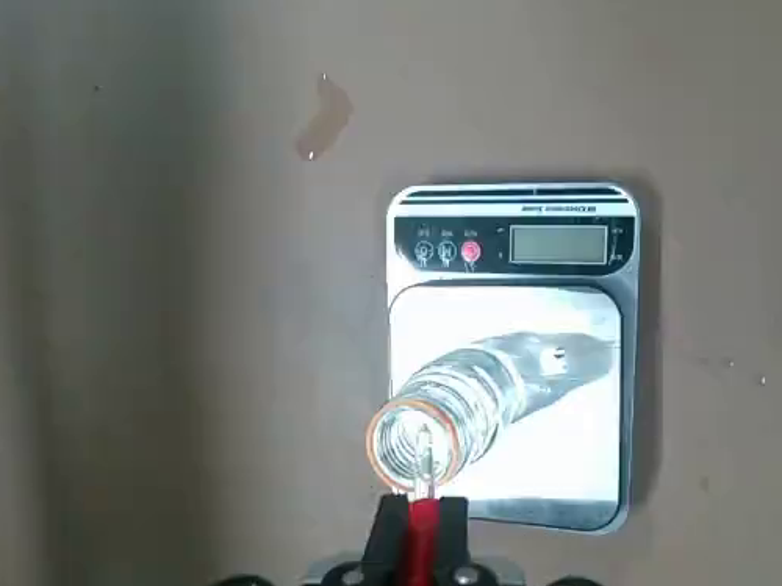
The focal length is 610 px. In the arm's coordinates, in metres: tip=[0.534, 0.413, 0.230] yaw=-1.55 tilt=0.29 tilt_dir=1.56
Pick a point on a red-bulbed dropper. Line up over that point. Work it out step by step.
Red-bulbed dropper: at (419, 553)
Going straight down, the gripper lands at: (544, 373)
Error right in the image ≈ 0.006 m, ignoring height (the point only appears left of the landing spot because of the viewpoint)
Error up in the image ≈ 0.005 m, ignoring height (the point only appears below the landing spot because of the viewpoint)
Image right, in the arm's axes = (cos(yaw), sin(yaw)) = (cos(-1.55), sin(-1.55)) = (0.021, -1.000)
Image up, in the arm's axes = (-sin(yaw), cos(yaw)) = (1.000, 0.021)
Move = error right × image right + error up × image up = 0.006 × (0.021, -1.000) + 0.005 × (1.000, 0.021) = (0.005, -0.006) m
New position = tip + move = (0.534, 0.413) + (0.005, -0.006) = (0.539, 0.407) m
Length of the move = √(0.005² + (-0.006)²) = 0.008 m
Lined up to begin with (within 0.02 m)? 0.008 < 0.02, so yes
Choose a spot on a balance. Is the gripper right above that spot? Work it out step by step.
Balance: at (560, 242)
Going straight down, the gripper lands at: (544, 373)
Error right in the image ≈ 0.007 m
Error up in the image ≈ 0.074 m
Image right, in the arm's axes = (cos(yaw), sin(yaw)) = (cos(-1.55), sin(-1.55)) = (0.021, -1.000)
Image up, in the arm's axes = (-sin(yaw), cos(yaw)) = (1.000, 0.021)
Move = error right × image right + error up × image up = 0.007 × (0.021, -1.000) + 0.074 × (1.000, 0.021) = (0.074, -0.005) m
New position = tip + move = (0.534, 0.413) + (0.074, -0.005) = (0.608, 0.408) m
Length of the move = √(0.074² + (-0.005)²) = 0.074 m
Lined up (within 0.02 m)? 0.074 ≥ 0.02, so no
